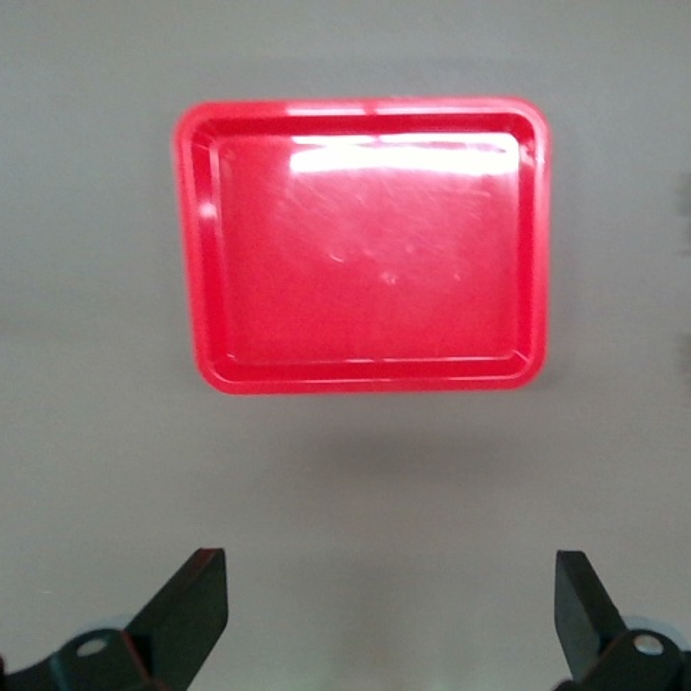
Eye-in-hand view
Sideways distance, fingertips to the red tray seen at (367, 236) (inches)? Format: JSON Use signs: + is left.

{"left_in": 1.9}

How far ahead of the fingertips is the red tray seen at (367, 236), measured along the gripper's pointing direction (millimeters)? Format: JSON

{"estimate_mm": 390}

